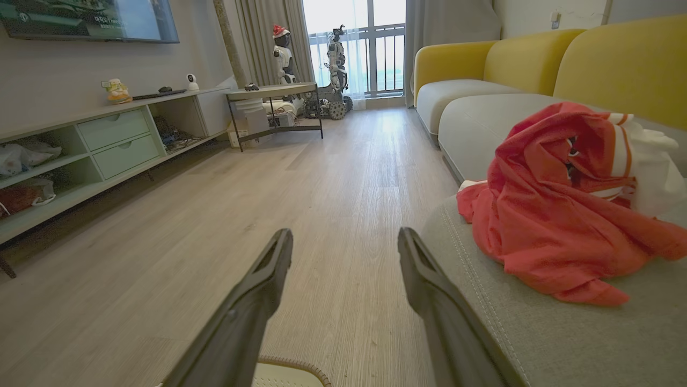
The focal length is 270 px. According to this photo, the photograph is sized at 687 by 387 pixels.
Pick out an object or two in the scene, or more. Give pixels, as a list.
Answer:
- small dark-framed table (273, 100)

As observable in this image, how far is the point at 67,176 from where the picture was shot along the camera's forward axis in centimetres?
139.0

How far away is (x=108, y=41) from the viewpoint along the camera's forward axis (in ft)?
5.783

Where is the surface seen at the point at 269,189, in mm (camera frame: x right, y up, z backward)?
(-414, 18, -1520)

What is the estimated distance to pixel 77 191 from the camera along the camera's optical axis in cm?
130.2

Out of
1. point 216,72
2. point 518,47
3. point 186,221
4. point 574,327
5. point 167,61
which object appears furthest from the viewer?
point 216,72

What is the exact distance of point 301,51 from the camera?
345.3 centimetres

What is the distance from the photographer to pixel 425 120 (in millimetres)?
2005

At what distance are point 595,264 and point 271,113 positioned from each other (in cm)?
279.8

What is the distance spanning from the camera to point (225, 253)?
3.312 feet

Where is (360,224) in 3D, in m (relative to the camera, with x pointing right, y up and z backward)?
(0.073, -0.131, -1.086)

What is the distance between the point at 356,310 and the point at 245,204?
0.895 metres

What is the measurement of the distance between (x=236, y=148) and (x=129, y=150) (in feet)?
3.358

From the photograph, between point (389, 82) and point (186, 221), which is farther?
point (389, 82)

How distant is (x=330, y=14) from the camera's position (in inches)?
135.42

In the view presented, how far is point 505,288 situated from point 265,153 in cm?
214.0

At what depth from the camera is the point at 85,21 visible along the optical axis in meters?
1.595

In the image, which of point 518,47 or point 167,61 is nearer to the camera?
point 518,47
